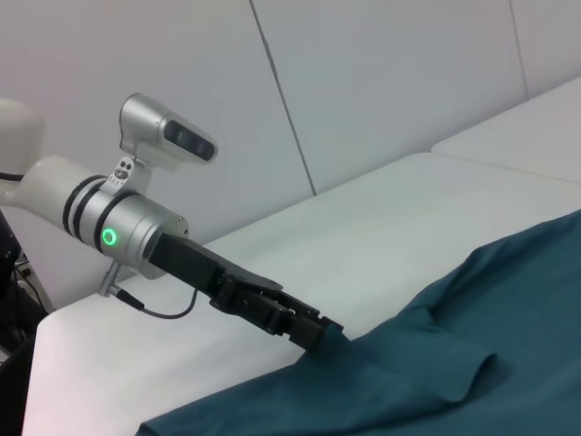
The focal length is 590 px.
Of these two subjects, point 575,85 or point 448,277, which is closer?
point 448,277

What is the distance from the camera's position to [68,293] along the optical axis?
827 mm

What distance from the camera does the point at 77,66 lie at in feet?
2.402

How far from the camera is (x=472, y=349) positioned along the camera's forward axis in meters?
0.403

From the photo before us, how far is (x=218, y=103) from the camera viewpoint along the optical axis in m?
0.799

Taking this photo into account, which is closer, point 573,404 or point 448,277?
point 573,404

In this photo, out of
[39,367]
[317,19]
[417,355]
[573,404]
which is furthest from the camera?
[317,19]

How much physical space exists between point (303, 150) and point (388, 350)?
0.463 metres

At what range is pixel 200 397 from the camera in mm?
487

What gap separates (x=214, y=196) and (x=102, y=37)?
248mm

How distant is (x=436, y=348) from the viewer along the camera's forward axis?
0.419 meters

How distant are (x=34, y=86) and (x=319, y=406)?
0.540 metres

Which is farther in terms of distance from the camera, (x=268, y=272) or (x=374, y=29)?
(x=374, y=29)

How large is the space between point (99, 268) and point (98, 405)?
32.8cm

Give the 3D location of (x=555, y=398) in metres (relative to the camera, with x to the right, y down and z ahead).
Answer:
(0.155, 0.106, 0.347)

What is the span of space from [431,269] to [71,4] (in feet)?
1.706

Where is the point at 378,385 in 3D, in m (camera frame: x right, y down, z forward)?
(0.061, 0.116, 0.408)

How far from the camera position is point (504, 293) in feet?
1.521

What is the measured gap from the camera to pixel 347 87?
2.774ft

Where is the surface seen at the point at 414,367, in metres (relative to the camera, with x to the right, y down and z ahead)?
(0.086, 0.104, 0.411)

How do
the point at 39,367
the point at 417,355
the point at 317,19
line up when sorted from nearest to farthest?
the point at 417,355, the point at 39,367, the point at 317,19

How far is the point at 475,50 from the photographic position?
2.913 feet

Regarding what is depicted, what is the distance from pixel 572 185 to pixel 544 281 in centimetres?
18.7
